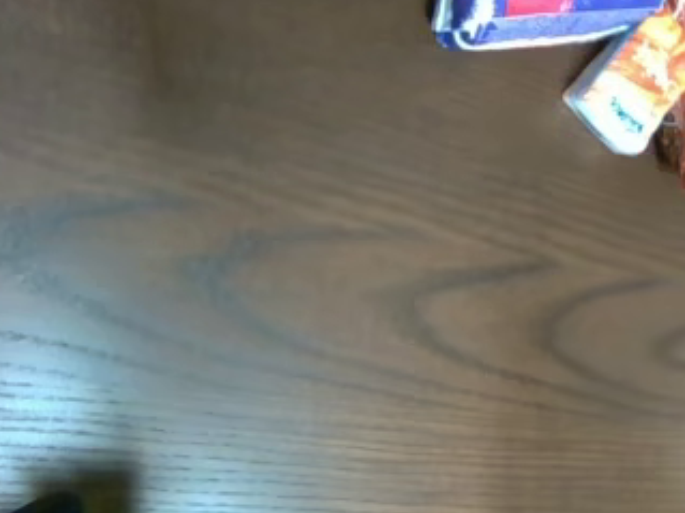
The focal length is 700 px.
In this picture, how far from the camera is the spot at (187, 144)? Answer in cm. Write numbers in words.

thirty-five centimetres

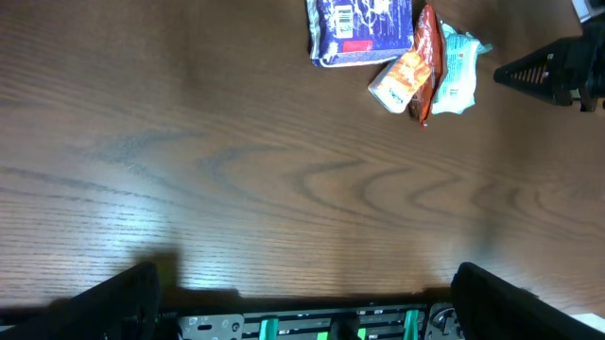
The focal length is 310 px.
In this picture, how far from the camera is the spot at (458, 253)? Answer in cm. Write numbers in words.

fifty-four centimetres

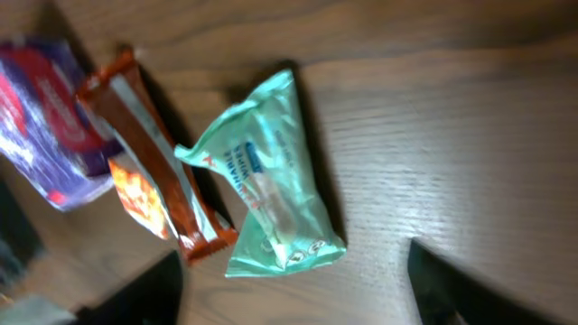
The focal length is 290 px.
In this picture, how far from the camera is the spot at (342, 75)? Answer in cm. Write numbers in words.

sixteen centimetres

